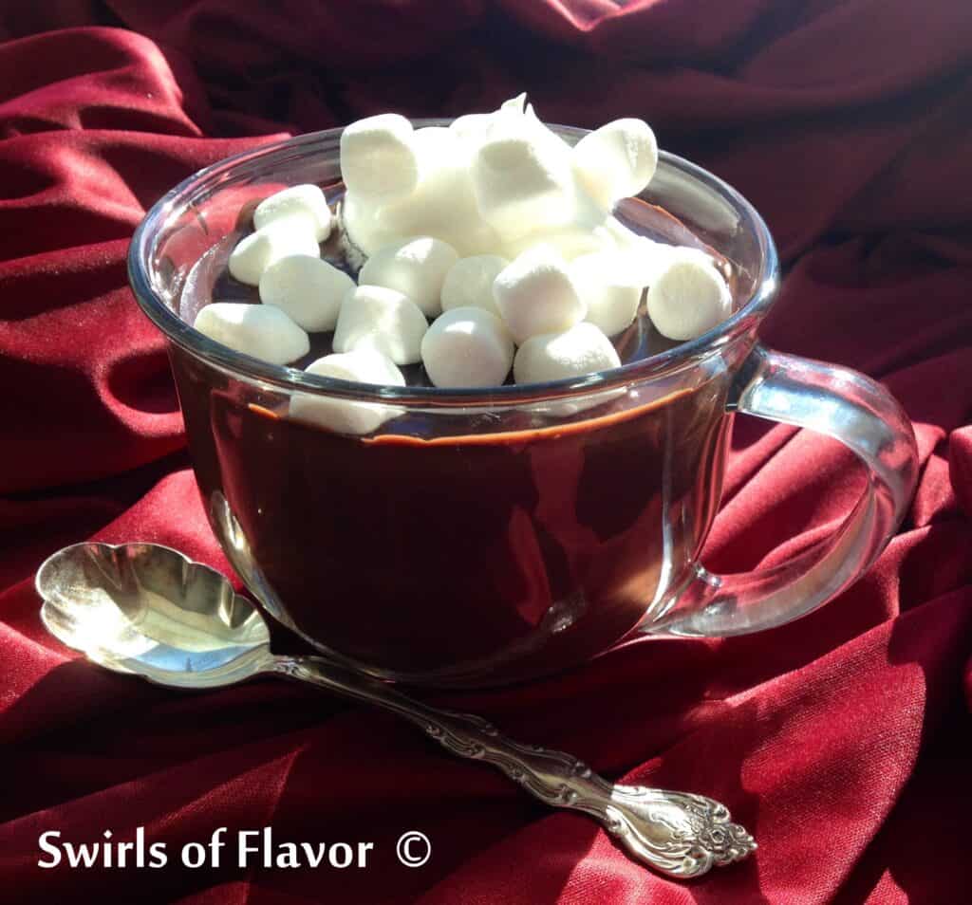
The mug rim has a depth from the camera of 269 mm.
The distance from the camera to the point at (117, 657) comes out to 340 mm.
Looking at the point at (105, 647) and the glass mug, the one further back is the point at (105, 647).
